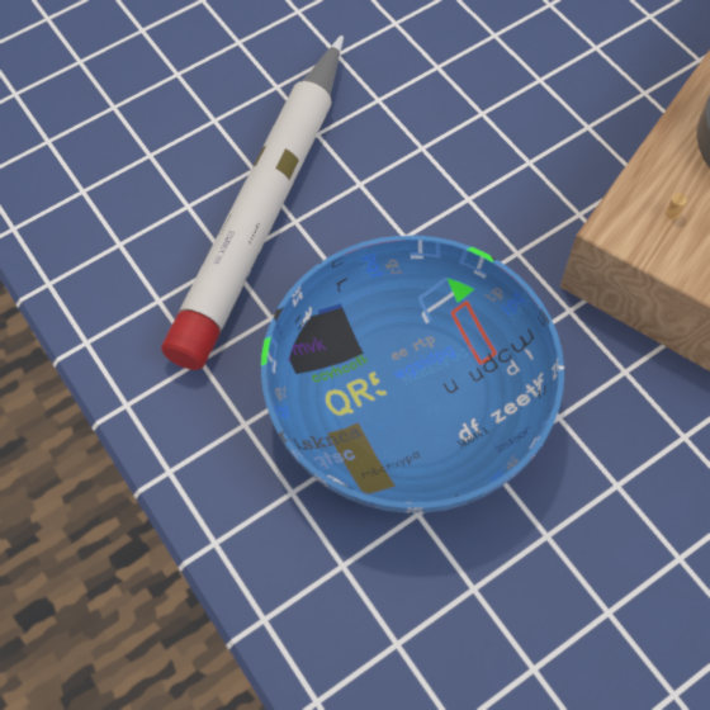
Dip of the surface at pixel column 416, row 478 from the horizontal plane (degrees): 28
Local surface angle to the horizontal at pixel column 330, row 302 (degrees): 45
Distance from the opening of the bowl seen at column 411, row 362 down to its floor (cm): 2.2
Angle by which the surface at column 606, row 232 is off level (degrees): 0
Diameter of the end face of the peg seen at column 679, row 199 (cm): 0.4
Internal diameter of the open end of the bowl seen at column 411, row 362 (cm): 8.3
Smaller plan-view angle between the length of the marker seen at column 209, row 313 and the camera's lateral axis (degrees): 70
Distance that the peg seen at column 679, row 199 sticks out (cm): 0.7
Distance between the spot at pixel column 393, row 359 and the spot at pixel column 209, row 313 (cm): 5.8
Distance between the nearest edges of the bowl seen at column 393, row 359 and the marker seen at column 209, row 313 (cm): 2.1
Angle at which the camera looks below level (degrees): 64
